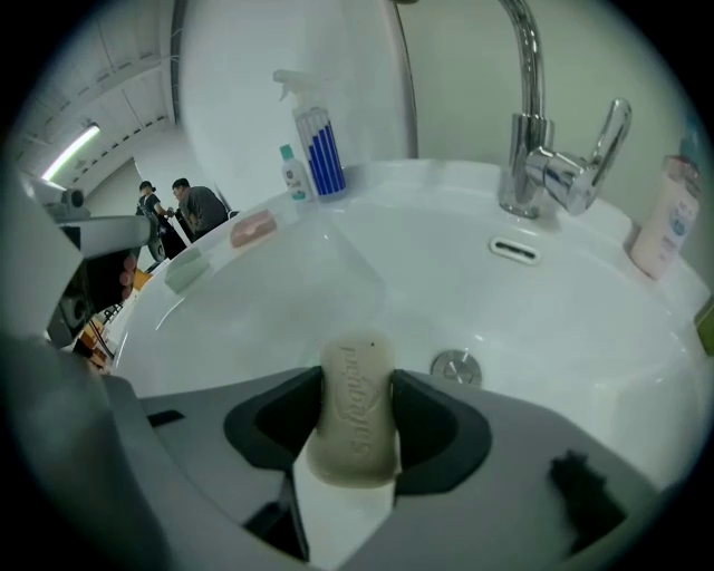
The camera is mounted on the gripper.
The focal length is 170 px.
Question: How far does the spot at (x=404, y=148) sit from the spot at (x=283, y=218) in centimeters? Round it.
Answer: About 34 cm

Question: Give a pixel on a sink basin, and its distance along the optical axis in centimeters.
Answer: (x=280, y=290), 27 cm

Question: what depth is the spot at (x=204, y=241) at
Give it in centimeters. Round it.
Answer: About 28 cm

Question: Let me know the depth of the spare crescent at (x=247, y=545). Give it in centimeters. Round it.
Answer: There isn't a spare crescent in this view.

